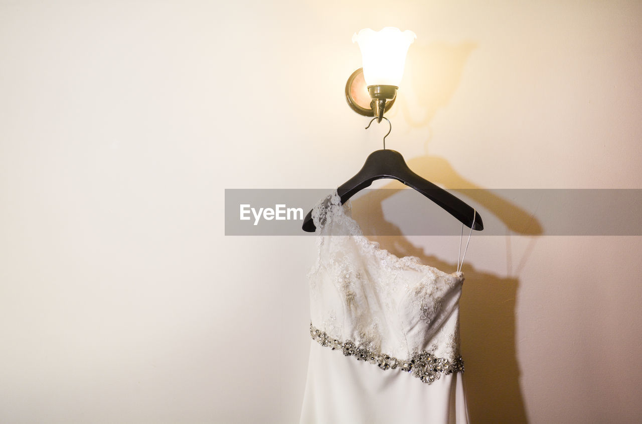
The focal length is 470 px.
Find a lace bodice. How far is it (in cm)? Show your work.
Pixel: (378, 295)
Edge pixels: (312, 215), (462, 363)
Apparent span = √((462 - 312)² + (363 - 215)²) = 211 px
Actual span ≈ 49.0 cm
Depth = focal length · actual span / apparent span = 470 · 49.0 / 211 = 109.1 cm
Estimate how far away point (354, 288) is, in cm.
109.6
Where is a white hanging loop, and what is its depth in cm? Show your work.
Pixel: (467, 242)
Edge pixels: (457, 272), (474, 208)
Apparent span = √((474 - 457)² + (272 - 208)²) = 66 px
Actual span ≈ 18.0 cm
Depth = focal length · actual span / apparent span = 470 · 18.0 / 66 = 128.2 cm
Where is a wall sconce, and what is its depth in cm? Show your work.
Pixel: (378, 70)
Edge pixels: (363, 114), (392, 27)
Apparent span = √((392 - 363)² + (114 - 27)²) = 92 px
Actual span ≈ 21.6 cm
Depth = focal length · actual span / apparent span = 470 · 21.6 / 92 = 110.3 cm
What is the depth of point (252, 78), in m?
1.297
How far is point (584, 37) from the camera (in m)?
1.337
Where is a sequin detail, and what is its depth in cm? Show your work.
Pixel: (383, 361)
Edge pixels: (313, 339), (463, 371)
Apparent span = √((463 - 313)² + (371 - 339)²) = 153 px
Actual span ≈ 34.9 cm
Depth = focal length · actual span / apparent span = 470 · 34.9 / 153 = 107.2 cm
